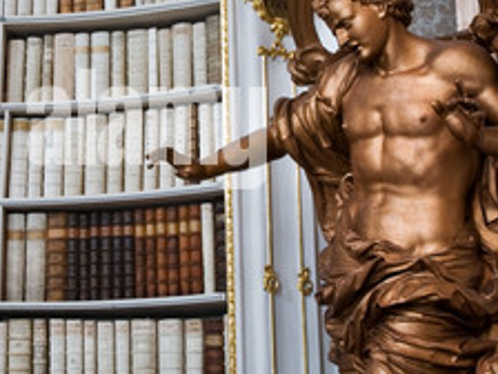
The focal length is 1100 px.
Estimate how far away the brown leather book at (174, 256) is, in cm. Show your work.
Edge pixels: (174, 205), (174, 295)
Actual size ≈ 30.7 cm
Size in the image = 295 − 205 = 90 px
Depth = focal length × actual size ÷ size in the image = 1100 × 30.7 ÷ 90 = 375.2 cm
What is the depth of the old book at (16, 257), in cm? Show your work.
Edge pixels: (16, 213), (14, 300)
Actual size ≈ 30.7 cm
Size in the image = √((16 − 14)² + (300 − 213)²) = 87 px
Depth = focal length × actual size ÷ size in the image = 1100 × 30.7 ÷ 87 = 388.2 cm
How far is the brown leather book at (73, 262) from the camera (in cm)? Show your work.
Edge pixels: (73, 215), (72, 299)
Actual size ≈ 29.4 cm
Size in the image = √((73 − 72)² + (299 − 215)²) = 84 px
Depth = focal length × actual size ÷ size in the image = 1100 × 29.4 ÷ 84 = 385.0 cm
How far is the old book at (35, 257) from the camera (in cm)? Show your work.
Edge pixels: (36, 213), (34, 301)
Actual size ≈ 30.8 cm
Size in the image = √((36 − 34)² + (301 − 213)²) = 88 px
Depth = focal length × actual size ÷ size in the image = 1100 × 30.8 ÷ 88 = 385.0 cm
